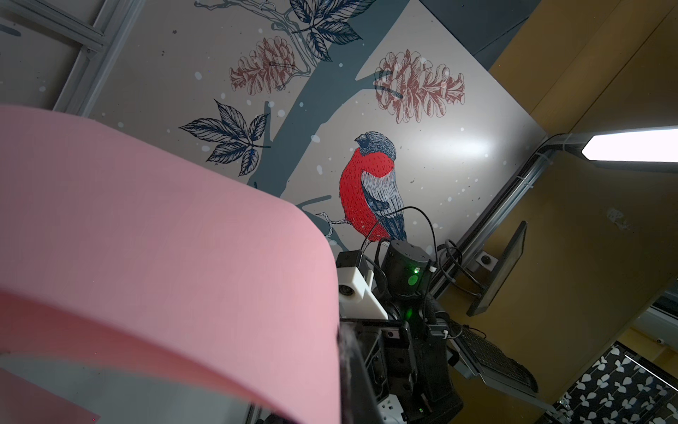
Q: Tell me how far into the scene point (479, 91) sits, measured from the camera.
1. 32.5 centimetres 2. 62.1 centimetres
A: 2. 62.1 centimetres
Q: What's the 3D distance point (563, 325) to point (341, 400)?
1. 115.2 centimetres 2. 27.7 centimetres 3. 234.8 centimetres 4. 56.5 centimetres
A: 1. 115.2 centimetres
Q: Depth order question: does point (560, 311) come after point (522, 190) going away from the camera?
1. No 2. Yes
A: 2. Yes
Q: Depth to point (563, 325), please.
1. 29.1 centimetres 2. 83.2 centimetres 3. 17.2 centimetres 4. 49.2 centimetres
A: 2. 83.2 centimetres
